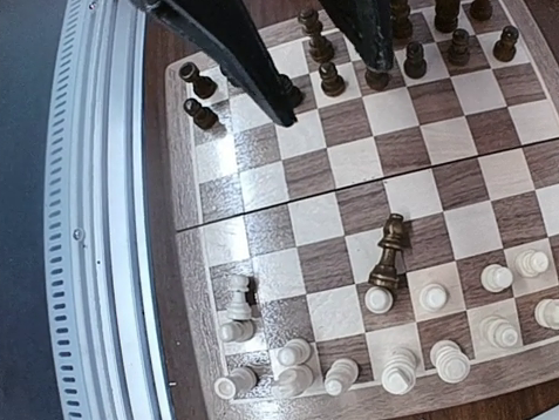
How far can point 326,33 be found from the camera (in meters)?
0.27

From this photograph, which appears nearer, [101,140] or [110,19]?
[101,140]

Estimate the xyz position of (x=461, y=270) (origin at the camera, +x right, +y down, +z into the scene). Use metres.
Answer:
(0.105, 0.034, 0.212)

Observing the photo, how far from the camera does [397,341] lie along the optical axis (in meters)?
0.21

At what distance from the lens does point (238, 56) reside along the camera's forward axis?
106 mm

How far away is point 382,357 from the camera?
21.6 cm

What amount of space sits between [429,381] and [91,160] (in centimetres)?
33.0

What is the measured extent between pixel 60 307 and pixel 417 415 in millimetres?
312

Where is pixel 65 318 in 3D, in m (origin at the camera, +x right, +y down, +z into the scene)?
(-0.197, 0.096, 0.319)

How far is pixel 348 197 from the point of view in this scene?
241mm

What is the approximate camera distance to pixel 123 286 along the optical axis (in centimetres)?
30.6

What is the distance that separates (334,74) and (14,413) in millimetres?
445

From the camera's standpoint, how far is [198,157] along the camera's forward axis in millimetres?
279

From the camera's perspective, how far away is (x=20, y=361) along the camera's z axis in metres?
0.33

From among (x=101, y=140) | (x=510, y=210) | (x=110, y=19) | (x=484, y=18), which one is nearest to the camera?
(x=510, y=210)

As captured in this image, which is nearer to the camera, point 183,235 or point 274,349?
point 274,349

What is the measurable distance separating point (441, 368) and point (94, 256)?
28.5 cm

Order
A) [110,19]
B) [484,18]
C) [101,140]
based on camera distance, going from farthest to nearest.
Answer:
1. [110,19]
2. [101,140]
3. [484,18]

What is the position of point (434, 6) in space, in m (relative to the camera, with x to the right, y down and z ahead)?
(0.110, -0.151, 0.251)

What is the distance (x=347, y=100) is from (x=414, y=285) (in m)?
0.13

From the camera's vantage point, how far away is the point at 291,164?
0.841 feet

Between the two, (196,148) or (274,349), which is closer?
(274,349)

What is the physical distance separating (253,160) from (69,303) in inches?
8.46
